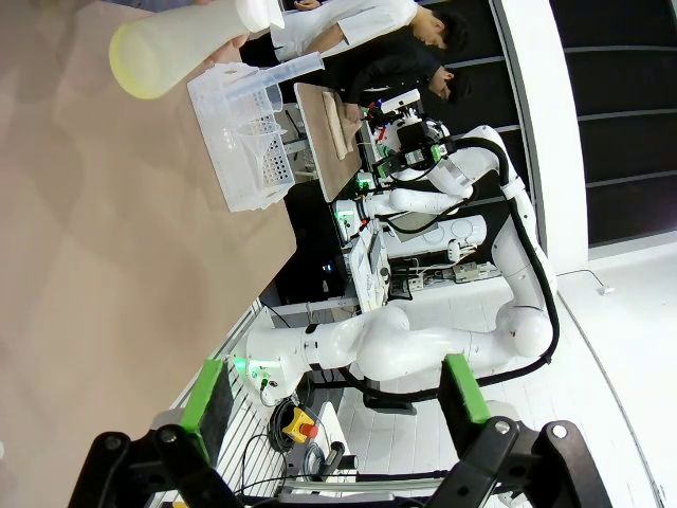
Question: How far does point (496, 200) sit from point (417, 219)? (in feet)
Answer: 10.0 ft

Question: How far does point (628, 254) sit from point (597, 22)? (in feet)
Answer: 10.3 ft

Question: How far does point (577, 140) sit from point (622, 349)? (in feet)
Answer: 8.6 ft

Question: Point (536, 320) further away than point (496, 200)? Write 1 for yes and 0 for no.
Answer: 0

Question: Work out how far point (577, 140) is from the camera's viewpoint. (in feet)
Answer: 13.1 ft

